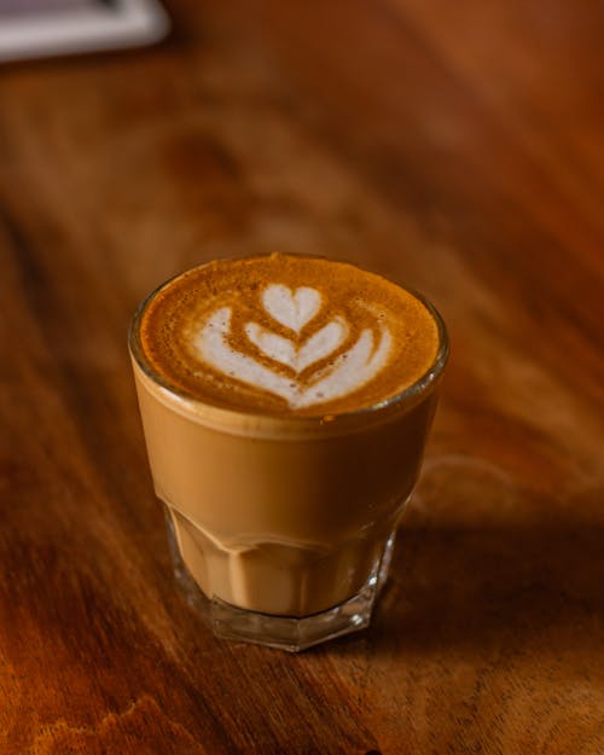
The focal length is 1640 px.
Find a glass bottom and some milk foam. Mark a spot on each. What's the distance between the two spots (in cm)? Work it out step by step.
Glass bottom: at (282, 626), depth ≈ 43.7 cm
Milk foam: at (288, 336), depth ≈ 42.0 cm
Offset across the image ≈ 7.7 cm
Depth offset = 43.7 - 42.0 = 1.7 cm
Straight-line distance = √(offset across the image² + depth offset²) = √(7.7² + 1.7²) = 7.9 cm
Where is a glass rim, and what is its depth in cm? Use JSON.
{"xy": [290, 417], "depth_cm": 38.4}
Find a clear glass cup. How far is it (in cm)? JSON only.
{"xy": [282, 503], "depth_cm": 40.0}
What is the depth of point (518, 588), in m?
0.447
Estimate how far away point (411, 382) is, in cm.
40.1
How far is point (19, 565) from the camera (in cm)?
45.1
